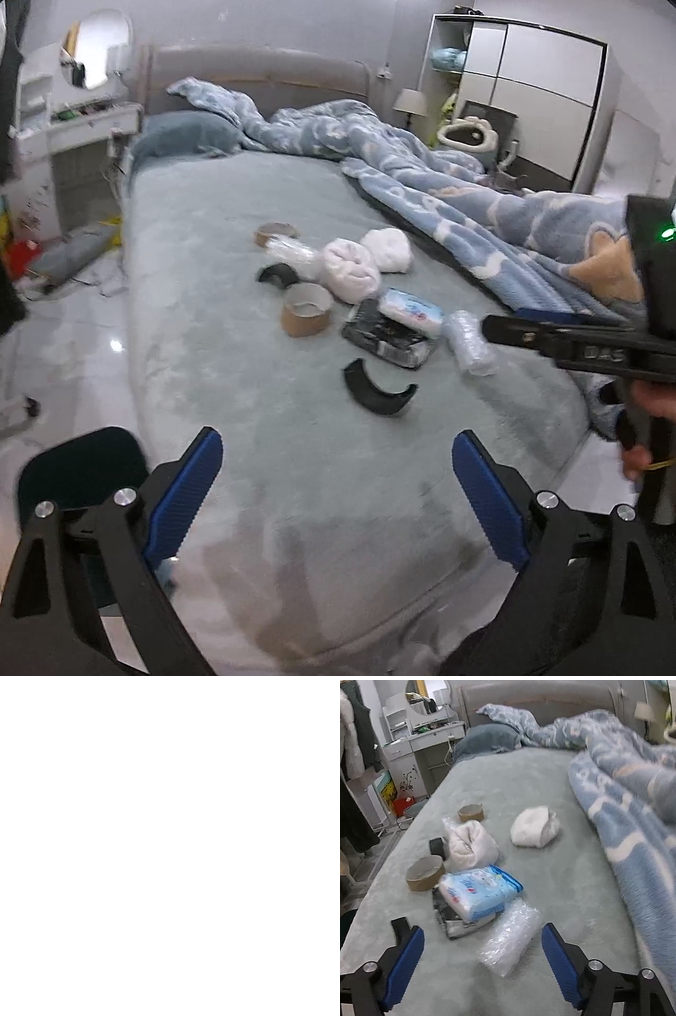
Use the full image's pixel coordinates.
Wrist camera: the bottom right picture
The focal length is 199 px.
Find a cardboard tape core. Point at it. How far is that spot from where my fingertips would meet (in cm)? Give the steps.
Where the fingertips would meet: pixel (484, 928), depth ~ 12.9 cm
Cardboard tape core: pixel (425, 876), depth ~ 23.9 cm
Ahead = object depth - fingertip depth = 23.9 - 12.9 = 11.0 cm
Right of the fingertips ~ -7.3 cm
Down from the fingertips ~ -3.3 cm
Distance = sqrt(ahead**2 + right**2 + down**2) = sqrt(11.0**2 + (-7.3)**2 + (-3.3)**2) = 13.6 cm
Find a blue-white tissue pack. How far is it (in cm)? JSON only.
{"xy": [481, 892], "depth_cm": 18.0}
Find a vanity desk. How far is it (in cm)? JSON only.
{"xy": [425, 744], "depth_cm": 136.9}
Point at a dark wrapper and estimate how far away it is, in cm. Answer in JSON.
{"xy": [452, 919], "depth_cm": 18.5}
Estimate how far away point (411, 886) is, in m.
0.244
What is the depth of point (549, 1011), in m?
0.117
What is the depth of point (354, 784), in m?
1.025
